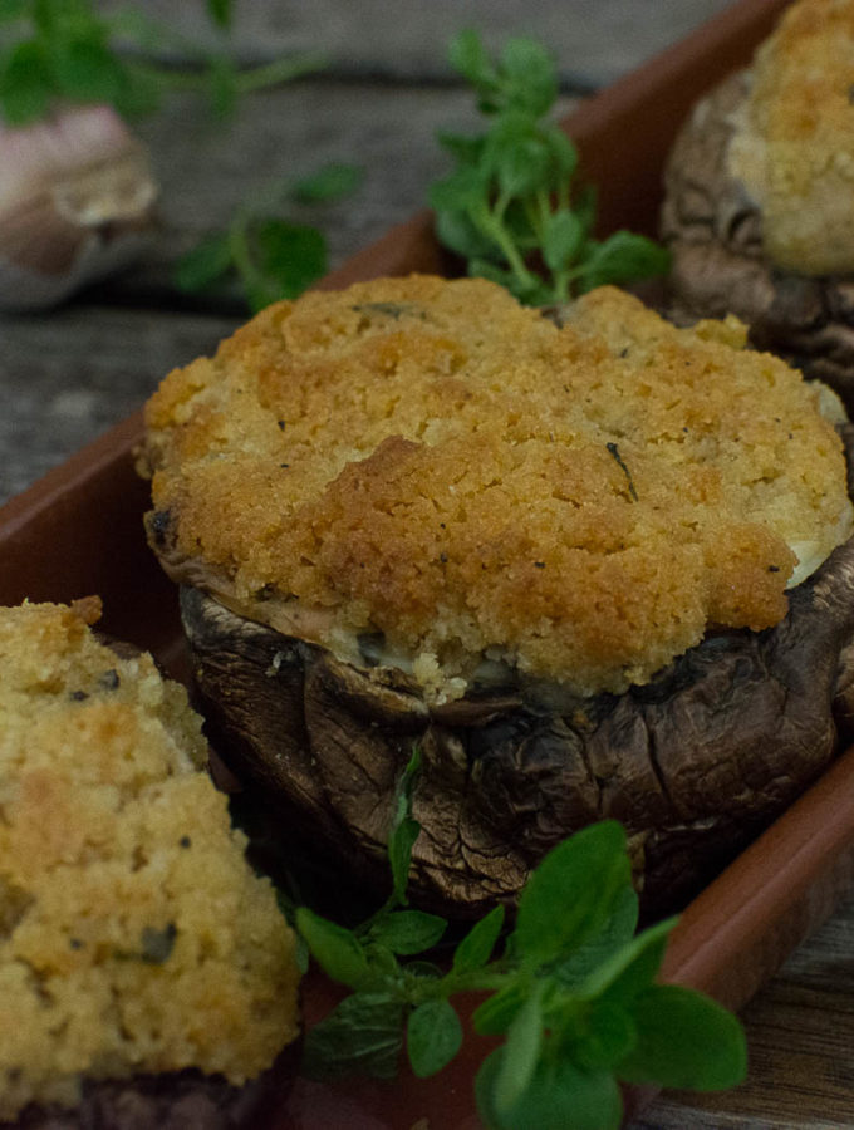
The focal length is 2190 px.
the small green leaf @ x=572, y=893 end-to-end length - 1.5 cm
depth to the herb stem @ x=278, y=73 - 39.2 cm
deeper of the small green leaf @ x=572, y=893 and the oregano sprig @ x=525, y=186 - the oregano sprig
